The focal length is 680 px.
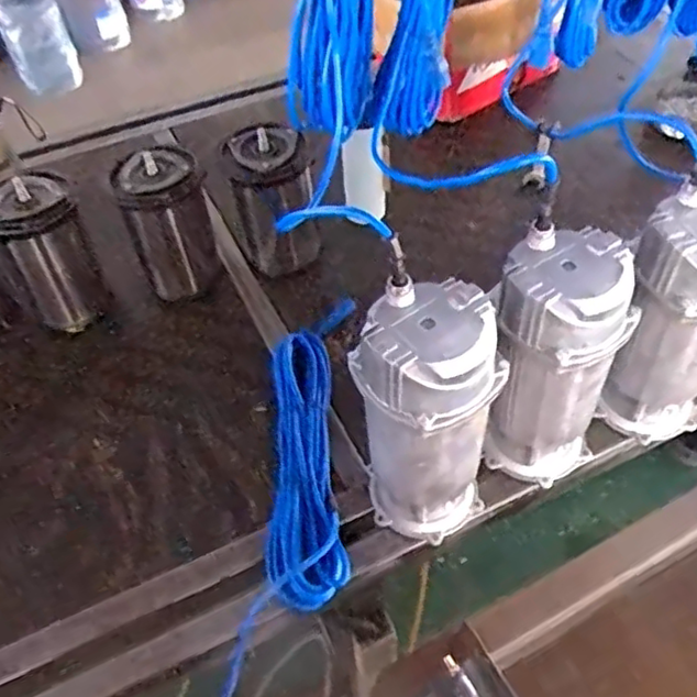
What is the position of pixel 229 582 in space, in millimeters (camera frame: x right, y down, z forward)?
(-138, 270, 791)

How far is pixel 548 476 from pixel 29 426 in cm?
73.5

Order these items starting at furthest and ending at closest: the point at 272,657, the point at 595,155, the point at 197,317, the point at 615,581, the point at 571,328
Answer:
the point at 272,657 > the point at 595,155 > the point at 197,317 > the point at 615,581 > the point at 571,328

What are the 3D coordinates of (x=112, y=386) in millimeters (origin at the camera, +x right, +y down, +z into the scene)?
(-356, 57, 1032)

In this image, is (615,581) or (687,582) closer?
(615,581)

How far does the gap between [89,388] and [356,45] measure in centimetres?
61.7

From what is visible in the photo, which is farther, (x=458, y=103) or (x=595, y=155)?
(x=458, y=103)

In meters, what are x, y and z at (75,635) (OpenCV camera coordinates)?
(-0.297, 0.313, 0.744)

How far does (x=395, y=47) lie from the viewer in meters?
0.787

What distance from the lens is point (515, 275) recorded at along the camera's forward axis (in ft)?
2.148

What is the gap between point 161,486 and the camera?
37.29 inches

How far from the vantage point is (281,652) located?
1.340 meters

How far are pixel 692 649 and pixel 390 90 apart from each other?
788 millimetres

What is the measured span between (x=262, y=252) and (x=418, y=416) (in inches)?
21.86

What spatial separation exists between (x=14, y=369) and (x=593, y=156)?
1.020 m

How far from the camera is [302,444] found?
851 mm

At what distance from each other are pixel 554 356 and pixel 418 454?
0.160m

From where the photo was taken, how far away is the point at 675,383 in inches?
30.16

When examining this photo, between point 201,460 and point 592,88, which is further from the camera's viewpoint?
point 592,88

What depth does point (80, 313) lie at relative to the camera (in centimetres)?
102.9

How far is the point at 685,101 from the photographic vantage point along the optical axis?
1334mm

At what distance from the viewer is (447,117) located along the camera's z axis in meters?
1.340

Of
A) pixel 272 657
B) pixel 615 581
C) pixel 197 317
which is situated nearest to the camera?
pixel 615 581
